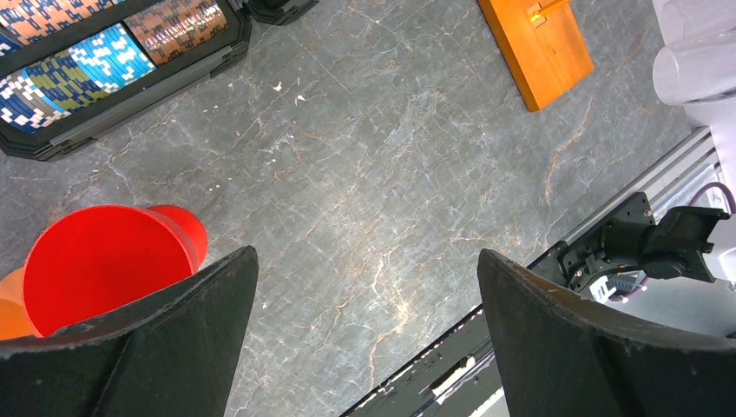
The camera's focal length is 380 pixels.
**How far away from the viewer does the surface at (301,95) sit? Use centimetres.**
Roughly 39.6 centimetres

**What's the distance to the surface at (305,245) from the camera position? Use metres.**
Roughly 0.405 metres

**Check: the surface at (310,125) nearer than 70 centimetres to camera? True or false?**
True

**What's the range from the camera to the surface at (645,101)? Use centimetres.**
Roughly 59.3 centimetres

